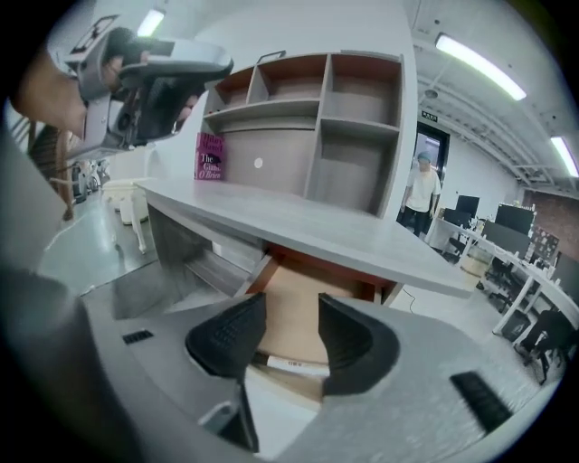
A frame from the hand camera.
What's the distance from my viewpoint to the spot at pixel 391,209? Around 0.451 metres
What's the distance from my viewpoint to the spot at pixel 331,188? Around 0.528 metres
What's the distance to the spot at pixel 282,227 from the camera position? Around 0.167 metres
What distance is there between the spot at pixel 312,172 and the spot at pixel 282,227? Around 0.334 metres
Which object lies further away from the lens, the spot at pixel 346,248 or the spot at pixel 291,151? The spot at pixel 291,151
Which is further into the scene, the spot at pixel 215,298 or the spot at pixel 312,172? The spot at pixel 215,298
